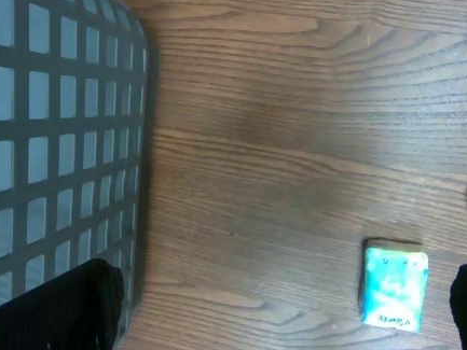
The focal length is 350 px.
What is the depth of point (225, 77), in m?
0.34
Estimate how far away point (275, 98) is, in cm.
33.4
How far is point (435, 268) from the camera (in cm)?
32.7
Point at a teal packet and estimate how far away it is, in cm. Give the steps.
Location: (395, 276)
Edges: (387, 327), (399, 242)
Span in pixels = √((399 - 387)² + (327 - 242)²) = 86 px
Real span ≈ 7.6 cm
Depth = focal length · real span / span in pixels = 350 · 7.6 / 86 = 30.9 cm
